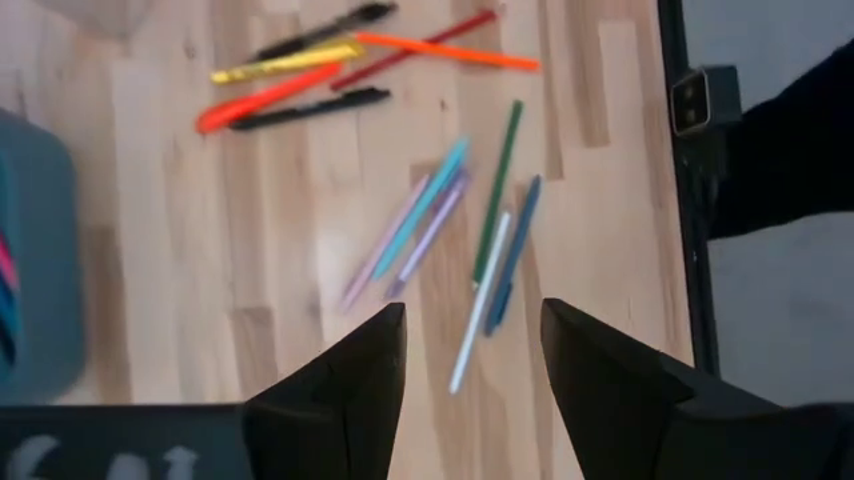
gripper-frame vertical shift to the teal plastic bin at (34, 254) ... down: 0.061m
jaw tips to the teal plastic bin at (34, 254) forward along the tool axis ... 0.202m
